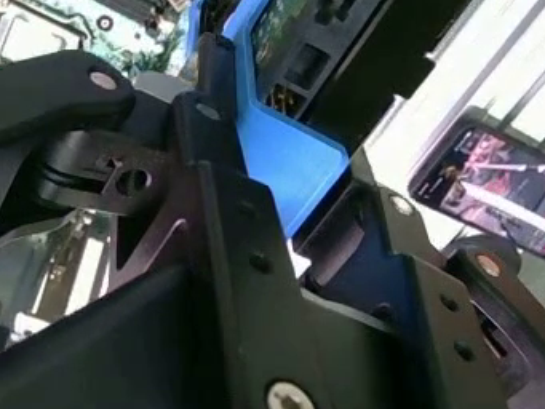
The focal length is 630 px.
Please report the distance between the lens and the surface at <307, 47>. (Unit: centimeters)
12.7 cm
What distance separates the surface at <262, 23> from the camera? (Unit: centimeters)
15.1 cm
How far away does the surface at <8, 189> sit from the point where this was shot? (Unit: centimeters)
9.9 cm
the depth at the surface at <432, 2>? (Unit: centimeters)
12.0 cm
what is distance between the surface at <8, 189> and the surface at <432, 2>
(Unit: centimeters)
8.4 cm
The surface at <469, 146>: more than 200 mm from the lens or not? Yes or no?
yes
